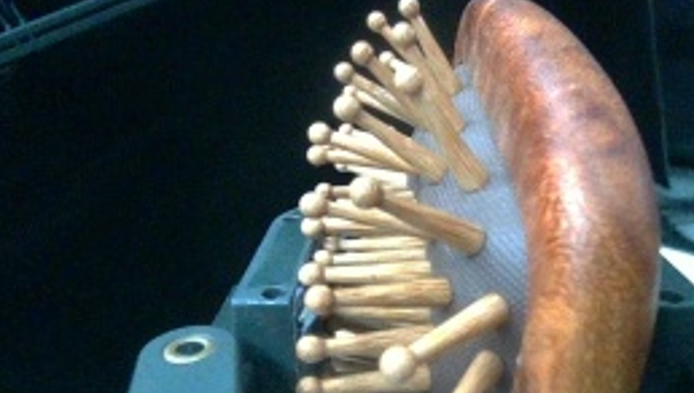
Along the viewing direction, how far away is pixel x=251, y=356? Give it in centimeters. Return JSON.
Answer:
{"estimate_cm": 7.9}
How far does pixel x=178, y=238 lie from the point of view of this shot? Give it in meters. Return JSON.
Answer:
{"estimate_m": 1.135}
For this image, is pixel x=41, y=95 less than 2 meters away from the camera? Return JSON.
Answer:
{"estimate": true}
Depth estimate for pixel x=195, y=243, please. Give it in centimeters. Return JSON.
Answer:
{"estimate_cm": 115.1}
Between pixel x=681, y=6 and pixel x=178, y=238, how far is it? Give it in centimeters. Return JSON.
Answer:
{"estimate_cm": 126.6}
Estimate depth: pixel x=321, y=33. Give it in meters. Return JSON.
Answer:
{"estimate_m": 1.183}
